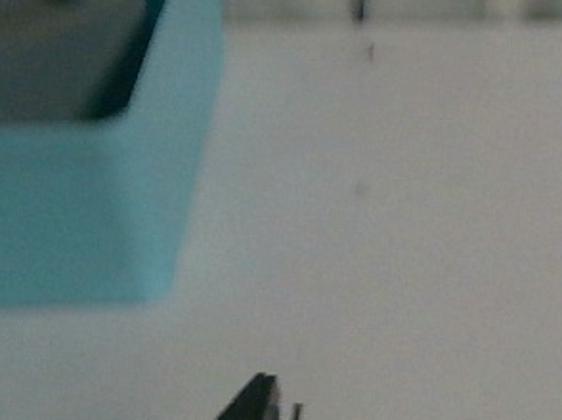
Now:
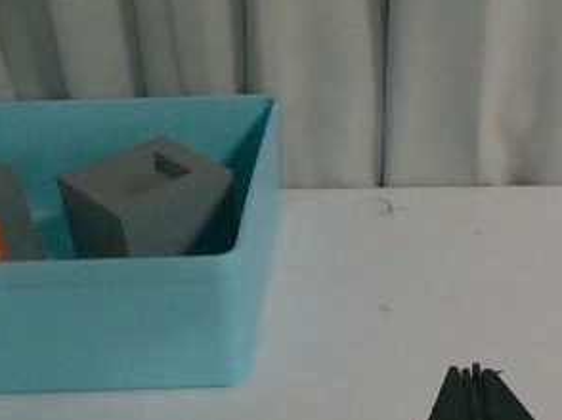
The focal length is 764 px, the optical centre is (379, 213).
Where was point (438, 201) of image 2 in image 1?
[435, 41]
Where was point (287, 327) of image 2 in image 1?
[230, 214]
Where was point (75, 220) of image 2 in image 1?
out of view
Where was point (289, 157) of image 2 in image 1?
out of view
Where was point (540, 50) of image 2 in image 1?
out of view
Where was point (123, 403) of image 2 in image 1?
out of view
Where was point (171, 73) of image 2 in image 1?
out of view
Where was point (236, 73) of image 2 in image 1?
out of view
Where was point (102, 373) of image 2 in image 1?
out of view
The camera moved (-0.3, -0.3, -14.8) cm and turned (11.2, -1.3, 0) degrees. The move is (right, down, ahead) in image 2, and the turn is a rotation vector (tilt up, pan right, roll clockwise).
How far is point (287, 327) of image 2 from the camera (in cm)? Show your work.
Match in image 1: (230, 214)
Lens distortion: small
With the camera's turn undone = (230, 214) rotated by (-11.2, 1.3, 0) degrees = (245, 365)
Disparity in x = 245 - 287 = -42 px
Pixels from centre = 245 - 379 = -134 px
Depth = (focal length · move right - pixels from centre · move ahead) / disparity = (764 · (-0.3) - (-134) · (-14.8)) / (-42) = (-229.2 - 1983.2) / (-42) = -2212.4 / (-42) = 52.7 cm
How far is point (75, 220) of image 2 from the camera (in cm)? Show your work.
Match in image 1: out of view, so can't triangulate
Depth by eye ≈ 54.6 cm
